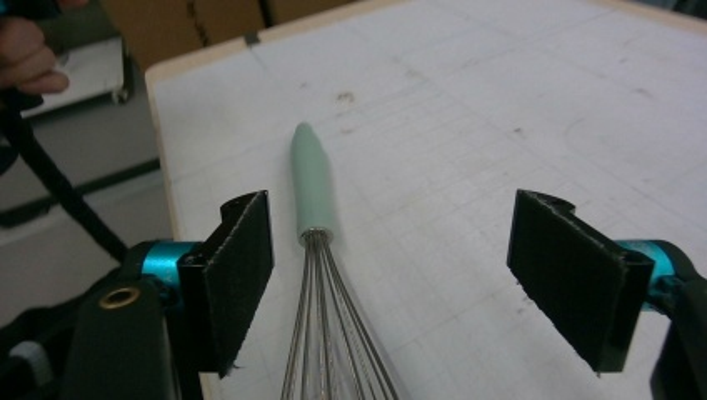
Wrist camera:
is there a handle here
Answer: yes
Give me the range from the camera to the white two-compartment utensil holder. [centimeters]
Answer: white two-compartment utensil holder not visible
